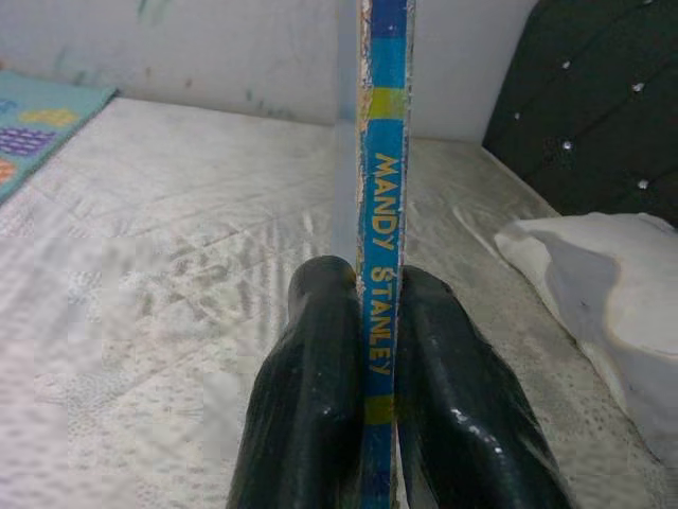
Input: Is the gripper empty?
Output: No, it is holding a thin book.
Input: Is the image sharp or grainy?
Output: Grainy
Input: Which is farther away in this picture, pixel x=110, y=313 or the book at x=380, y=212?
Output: pixel x=110, y=313
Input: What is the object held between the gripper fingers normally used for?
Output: Reading
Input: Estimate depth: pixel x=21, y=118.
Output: 1044 mm
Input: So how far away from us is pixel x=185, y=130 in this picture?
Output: 1195 mm
